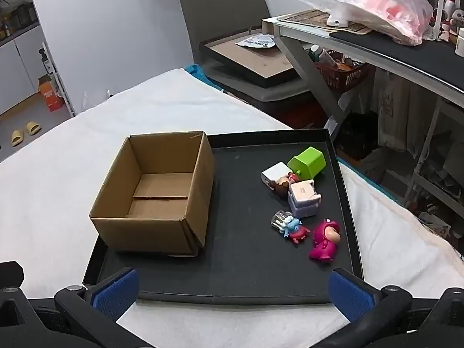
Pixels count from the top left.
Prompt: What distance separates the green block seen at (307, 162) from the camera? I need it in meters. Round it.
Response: Approx. 0.46 m

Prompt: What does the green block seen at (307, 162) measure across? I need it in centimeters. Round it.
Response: Approx. 6 cm

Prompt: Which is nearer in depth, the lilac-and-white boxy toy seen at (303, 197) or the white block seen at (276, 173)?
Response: The lilac-and-white boxy toy

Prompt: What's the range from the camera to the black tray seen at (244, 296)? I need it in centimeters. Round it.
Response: Approx. 37 cm

